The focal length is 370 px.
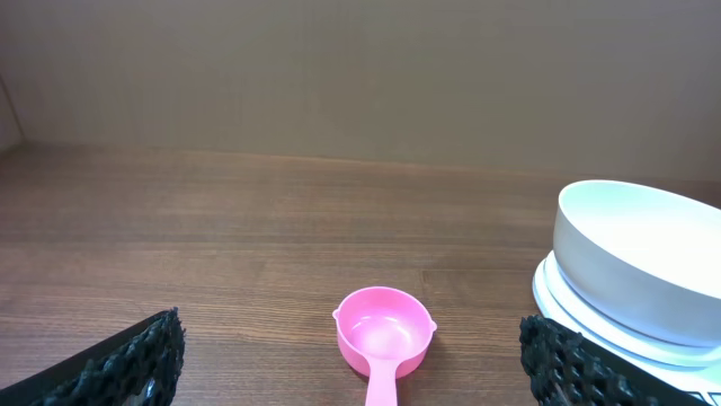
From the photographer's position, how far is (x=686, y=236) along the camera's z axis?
1.100 feet

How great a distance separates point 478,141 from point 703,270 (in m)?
0.347

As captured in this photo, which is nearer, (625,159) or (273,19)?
(273,19)

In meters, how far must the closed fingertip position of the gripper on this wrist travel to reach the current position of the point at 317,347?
0.214

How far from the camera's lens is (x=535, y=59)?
54.3 cm

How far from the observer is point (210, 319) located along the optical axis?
1.007 feet

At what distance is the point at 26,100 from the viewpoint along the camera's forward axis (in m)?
0.563

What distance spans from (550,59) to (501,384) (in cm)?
47.8

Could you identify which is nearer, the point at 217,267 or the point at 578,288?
the point at 578,288

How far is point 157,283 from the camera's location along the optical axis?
33.8 cm

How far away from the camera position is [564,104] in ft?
1.895

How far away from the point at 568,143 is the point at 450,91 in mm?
229

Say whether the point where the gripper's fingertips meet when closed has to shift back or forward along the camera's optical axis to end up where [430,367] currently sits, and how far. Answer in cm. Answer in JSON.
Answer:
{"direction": "forward", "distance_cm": 18.7}

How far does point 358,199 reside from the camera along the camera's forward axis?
0.502 m

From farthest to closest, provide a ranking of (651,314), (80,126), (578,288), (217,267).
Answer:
(80,126) → (217,267) → (578,288) → (651,314)

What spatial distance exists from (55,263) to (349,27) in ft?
1.471

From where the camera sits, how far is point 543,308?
12.91 inches

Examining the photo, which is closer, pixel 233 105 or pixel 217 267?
pixel 217 267

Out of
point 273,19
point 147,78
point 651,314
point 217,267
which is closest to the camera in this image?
point 651,314

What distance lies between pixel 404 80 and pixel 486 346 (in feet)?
1.310

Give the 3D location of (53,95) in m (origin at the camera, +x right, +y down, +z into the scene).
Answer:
(-0.476, -0.168, 0.559)

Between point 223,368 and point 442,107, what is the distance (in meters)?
0.473

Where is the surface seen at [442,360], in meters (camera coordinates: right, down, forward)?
(0.064, 0.123, 0.288)

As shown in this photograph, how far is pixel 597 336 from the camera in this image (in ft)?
0.937

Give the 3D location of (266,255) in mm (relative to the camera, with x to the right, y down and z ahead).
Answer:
(-100, 54, 385)

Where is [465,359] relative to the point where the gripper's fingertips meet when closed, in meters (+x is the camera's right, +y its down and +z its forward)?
(0.085, 0.090, 0.195)

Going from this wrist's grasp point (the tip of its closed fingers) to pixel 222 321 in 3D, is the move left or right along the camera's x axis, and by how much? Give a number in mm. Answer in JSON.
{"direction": "left", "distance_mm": 115}
